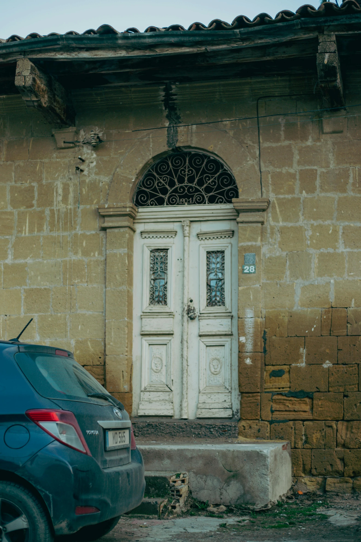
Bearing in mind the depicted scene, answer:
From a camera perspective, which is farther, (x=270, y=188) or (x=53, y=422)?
(x=270, y=188)

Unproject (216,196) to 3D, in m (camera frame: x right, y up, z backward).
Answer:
(0.45, 0.94, -7.82)

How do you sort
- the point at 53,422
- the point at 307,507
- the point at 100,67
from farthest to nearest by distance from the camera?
the point at 100,67, the point at 307,507, the point at 53,422

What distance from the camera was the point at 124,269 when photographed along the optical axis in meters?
7.60

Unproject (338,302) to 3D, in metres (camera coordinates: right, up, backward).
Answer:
(1.81, -0.37, -7.12)

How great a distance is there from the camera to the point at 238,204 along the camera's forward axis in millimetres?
7410

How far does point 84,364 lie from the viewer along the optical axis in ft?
24.7

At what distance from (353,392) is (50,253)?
402 centimetres

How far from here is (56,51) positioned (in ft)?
23.6

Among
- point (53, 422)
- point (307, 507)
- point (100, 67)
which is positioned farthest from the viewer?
point (100, 67)

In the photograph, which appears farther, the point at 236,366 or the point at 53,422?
the point at 236,366

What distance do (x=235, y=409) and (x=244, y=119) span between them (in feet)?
11.5

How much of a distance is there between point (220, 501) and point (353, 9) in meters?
5.22

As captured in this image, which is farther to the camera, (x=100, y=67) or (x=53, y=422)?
(x=100, y=67)

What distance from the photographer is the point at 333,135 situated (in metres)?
7.45

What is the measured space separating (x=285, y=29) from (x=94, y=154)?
280cm

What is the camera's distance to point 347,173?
734 centimetres

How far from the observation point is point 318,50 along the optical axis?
6.81 metres

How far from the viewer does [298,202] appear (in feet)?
24.2

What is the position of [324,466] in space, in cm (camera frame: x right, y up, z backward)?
(160, -217, -690)

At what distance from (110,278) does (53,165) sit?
1.72 metres

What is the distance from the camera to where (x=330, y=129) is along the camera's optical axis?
7.44 m

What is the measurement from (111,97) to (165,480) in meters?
4.78
